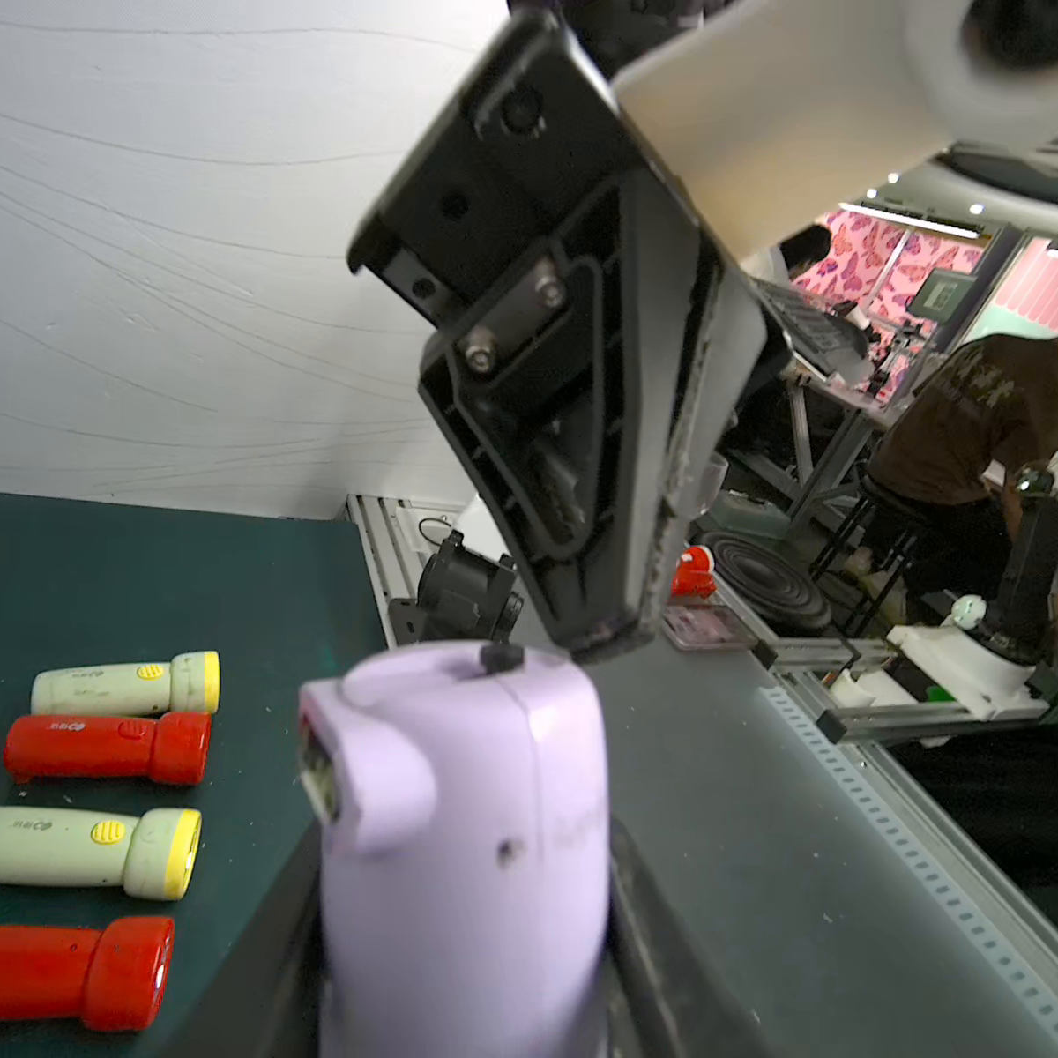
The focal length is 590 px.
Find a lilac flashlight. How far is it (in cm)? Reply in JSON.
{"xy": [450, 743], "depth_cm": 6.6}
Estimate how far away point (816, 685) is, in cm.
78.2
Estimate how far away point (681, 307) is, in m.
0.122
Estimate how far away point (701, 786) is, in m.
0.569
